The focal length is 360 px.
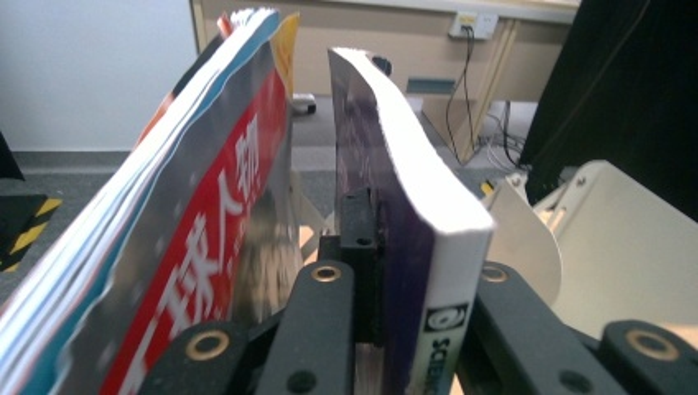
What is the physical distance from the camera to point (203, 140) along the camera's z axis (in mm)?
78

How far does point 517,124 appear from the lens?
1.985 meters

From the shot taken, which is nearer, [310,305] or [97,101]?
[310,305]

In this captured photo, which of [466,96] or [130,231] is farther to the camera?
[466,96]

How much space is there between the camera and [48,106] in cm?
128.9

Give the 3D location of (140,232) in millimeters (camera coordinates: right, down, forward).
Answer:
(-40, 7, 68)

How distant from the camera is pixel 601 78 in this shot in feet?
4.169

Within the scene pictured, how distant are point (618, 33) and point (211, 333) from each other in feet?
5.196

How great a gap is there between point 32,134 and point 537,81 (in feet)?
6.966

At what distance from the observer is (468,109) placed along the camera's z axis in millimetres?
1692

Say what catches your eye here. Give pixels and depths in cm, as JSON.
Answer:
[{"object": "glossy magazine", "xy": [204, 214], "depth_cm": 8.3}]

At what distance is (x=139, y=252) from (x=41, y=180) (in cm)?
174.0

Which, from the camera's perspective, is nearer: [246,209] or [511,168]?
[246,209]

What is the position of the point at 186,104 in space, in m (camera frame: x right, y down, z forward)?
(-0.036, -0.021, 0.079)

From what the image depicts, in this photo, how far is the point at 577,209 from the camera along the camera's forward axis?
0.352 m

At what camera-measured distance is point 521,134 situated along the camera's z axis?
2013 millimetres

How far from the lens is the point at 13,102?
1.258m

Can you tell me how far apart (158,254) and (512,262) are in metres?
0.307
